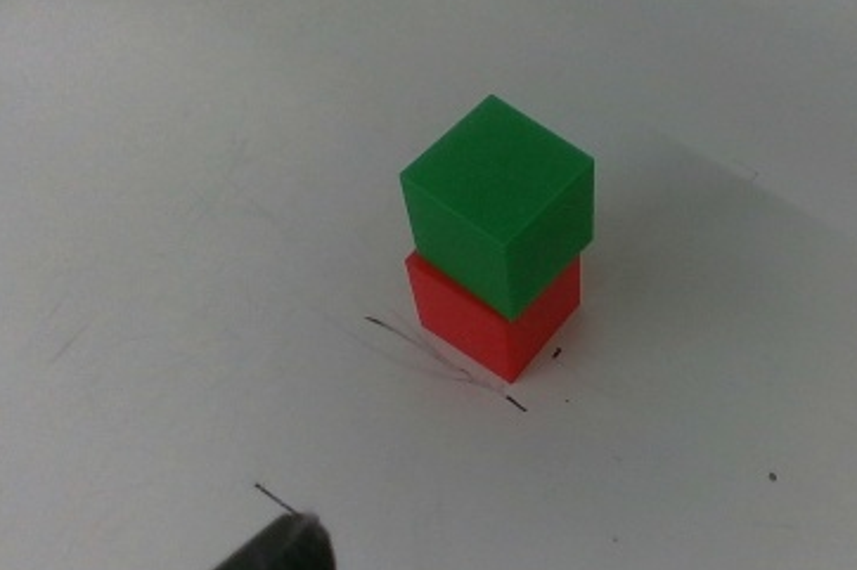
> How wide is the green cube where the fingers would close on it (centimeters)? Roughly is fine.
approx. 7cm
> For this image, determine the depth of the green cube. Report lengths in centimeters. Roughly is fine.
approx. 37cm
